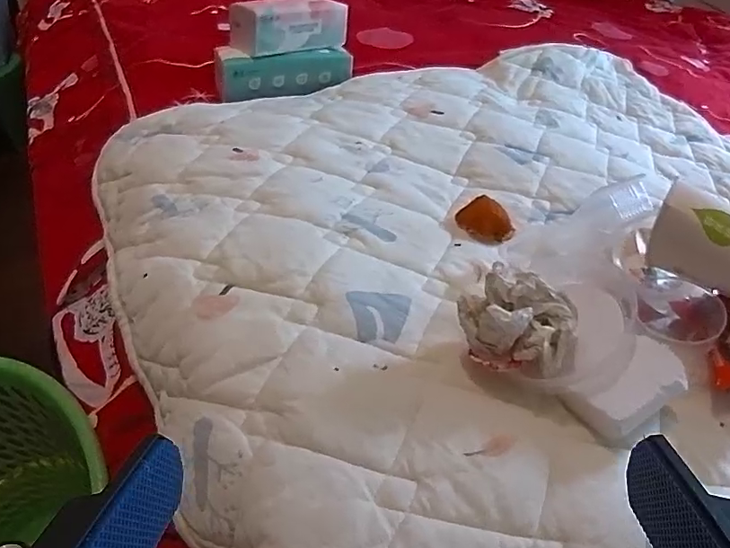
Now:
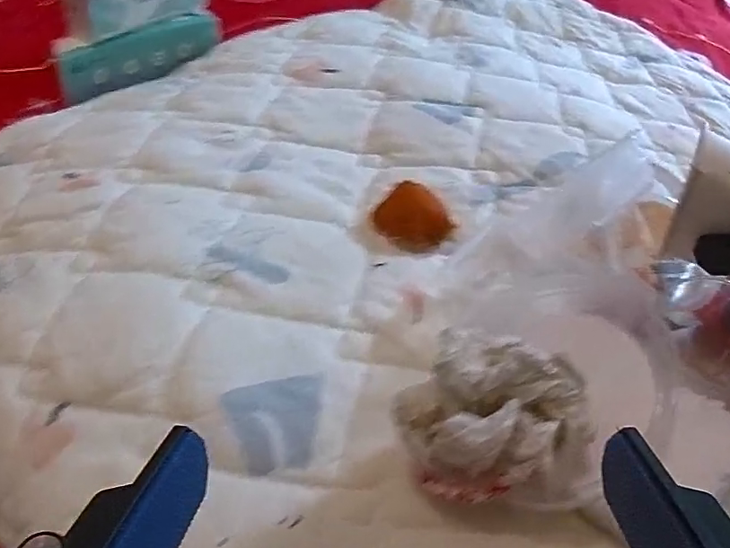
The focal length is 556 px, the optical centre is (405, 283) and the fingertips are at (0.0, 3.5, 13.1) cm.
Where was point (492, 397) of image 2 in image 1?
[517, 302]
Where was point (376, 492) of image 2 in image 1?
[437, 365]
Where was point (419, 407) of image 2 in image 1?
[473, 301]
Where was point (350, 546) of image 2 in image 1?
[416, 389]
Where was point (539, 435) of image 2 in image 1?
[542, 331]
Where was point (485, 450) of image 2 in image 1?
[508, 331]
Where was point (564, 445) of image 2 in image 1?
[558, 346]
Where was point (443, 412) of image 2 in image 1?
[486, 304]
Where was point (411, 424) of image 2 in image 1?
[466, 314]
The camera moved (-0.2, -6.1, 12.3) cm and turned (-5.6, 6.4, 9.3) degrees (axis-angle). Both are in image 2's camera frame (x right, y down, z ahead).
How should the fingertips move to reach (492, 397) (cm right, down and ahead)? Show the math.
Same point in image 1: (517, 302)
Lens distortion: small
Corrected for the turn = (517, 302) rotated by (5.6, -6.4, -9.3) degrees = (451, 235)
Disparity in y = 235 - 397 = -162 px
Pixels from centre = 235 - 283 = -48 px
Depth = (focal length * move down - pixels from centre * move ahead) / disparity = (556 * (-6.1) - (-48) * 12.3) / (-162) = (-3391.6 - (-590.4)) / (-162) = -2801.2 / (-162) = 17.3 cm
Right of the camera = (x - centre x) * depth / focal length = (492 - 405) * 17.3 / 556 = 2.7 cm
Down from the camera = (y - centre y) * depth / focal length = (397 - 283) * 17.3 / 556 = 3.5 cm
From the fingertips = (right, down, depth) - fingertips = (2.7, 3.5, 17.3) - (0.0, 3.5, 13.1) = (2.7, 0.0, 4.2) cm
Between the fingers? no
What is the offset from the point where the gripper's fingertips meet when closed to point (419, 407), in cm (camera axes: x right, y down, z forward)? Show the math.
Same point in image 1: (473, 301)
Lens distortion: small
Corrected for the turn = (473, 301) rotated by (5.6, -6.4, -9.3) degrees = (408, 241)
Disparity in y = 241 - 407 = -166 px
Pixels from centre = 241 - 283 = -42 px
Depth = (focal length * move down - pixels from centre * move ahead) / disparity = (556 * (-6.1) - (-42) * 12.3) / (-166) = (-3391.6 - (-516.6)) / (-166) = -2875 / (-166) = 17.3 cm
Right of the camera = (x - centre x) * depth / focal length = (419 - 405) * 17.3 / 556 = 0.4 cm
Down from the camera = (y - centre y) * depth / focal length = (407 - 283) * 17.3 / 556 = 3.9 cm
From the fingertips = (right, down, depth) - fingertips = (0.4, 3.9, 17.3) - (0.0, 3.5, 13.1) = (0.4, 0.4, 4.2) cm
Between the fingers? no
